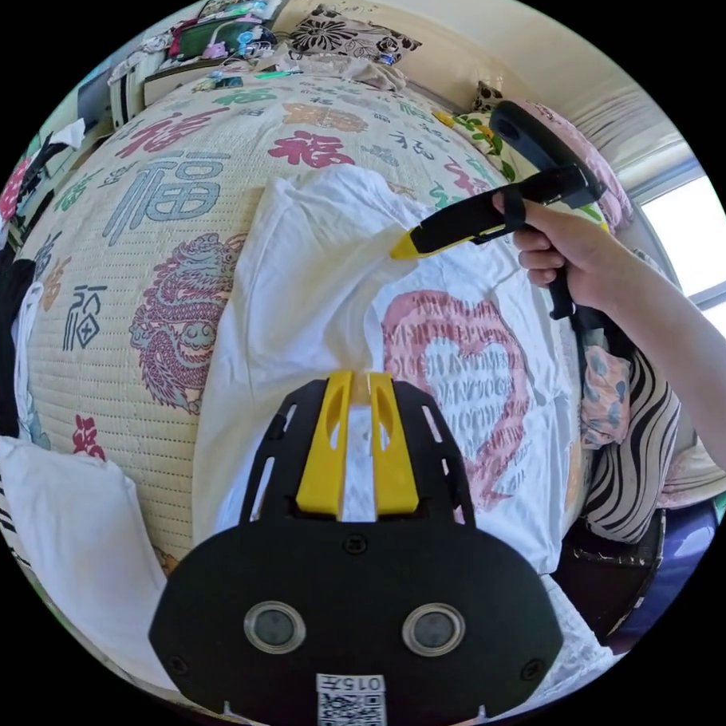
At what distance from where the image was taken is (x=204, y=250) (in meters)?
0.144

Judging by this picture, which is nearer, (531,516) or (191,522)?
(191,522)

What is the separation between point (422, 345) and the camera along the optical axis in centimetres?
19.8

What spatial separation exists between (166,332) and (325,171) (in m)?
0.220

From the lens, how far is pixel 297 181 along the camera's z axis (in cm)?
18.3

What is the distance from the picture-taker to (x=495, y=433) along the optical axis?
20.9 centimetres

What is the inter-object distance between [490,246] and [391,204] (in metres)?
0.166

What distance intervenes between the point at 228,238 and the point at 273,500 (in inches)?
7.77

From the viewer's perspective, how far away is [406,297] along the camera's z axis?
202 millimetres

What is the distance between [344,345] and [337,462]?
10.9 centimetres

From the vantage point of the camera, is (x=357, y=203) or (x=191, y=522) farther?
(x=357, y=203)

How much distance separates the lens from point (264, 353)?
147mm

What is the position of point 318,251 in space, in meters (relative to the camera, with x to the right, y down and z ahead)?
(-0.038, -0.096, 0.178)

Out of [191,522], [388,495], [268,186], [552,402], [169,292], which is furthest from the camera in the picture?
[552,402]

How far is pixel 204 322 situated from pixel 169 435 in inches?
3.28

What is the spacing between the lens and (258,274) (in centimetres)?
15.5

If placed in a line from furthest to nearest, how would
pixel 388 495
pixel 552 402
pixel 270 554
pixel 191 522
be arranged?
pixel 552 402, pixel 191 522, pixel 388 495, pixel 270 554

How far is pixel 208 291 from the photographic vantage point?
0.141 metres

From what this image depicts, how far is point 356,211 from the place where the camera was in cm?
20.2

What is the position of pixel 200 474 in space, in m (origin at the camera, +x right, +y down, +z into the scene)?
(-0.108, 0.073, 0.114)

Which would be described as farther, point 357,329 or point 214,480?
point 357,329

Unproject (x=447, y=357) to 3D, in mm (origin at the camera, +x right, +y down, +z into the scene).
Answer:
(80, -6, 205)
